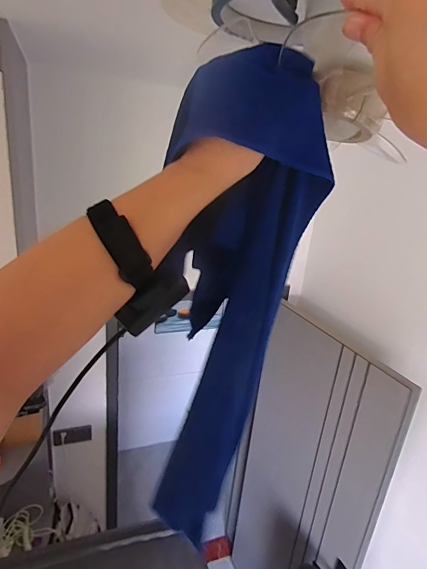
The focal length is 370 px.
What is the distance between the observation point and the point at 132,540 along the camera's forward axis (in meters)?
1.17

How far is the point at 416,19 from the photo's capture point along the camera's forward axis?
0.594ft

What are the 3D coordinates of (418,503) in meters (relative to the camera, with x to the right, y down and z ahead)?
(0.893, 0.952, 1.604)

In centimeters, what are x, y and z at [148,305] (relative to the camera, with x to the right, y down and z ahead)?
(-5.6, 1.8, 32.2)

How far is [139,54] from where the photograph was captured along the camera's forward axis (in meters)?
0.95

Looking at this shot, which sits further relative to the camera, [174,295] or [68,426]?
[68,426]

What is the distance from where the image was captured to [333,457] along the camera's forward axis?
1.52 m

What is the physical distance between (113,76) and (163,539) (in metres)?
1.40

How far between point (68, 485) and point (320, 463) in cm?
117.5

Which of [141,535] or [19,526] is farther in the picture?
[19,526]

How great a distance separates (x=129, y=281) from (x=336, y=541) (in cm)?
176.1

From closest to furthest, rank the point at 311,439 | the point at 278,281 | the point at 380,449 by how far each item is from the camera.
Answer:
1. the point at 278,281
2. the point at 380,449
3. the point at 311,439

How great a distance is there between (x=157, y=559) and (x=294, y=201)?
4.048ft

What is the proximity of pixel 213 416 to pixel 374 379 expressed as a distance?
3.902 feet

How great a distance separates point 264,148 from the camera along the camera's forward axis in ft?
1.04

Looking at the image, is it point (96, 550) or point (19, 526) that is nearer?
point (96, 550)

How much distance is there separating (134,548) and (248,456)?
111.8 centimetres

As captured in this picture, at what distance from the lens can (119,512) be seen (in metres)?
1.96

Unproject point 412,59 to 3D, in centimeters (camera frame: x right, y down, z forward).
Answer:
(10.0, -11.4, 18.6)

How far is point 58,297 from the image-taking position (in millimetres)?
259

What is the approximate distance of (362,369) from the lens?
1.40 meters

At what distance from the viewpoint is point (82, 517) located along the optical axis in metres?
1.77

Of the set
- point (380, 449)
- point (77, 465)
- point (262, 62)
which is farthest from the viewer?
point (77, 465)
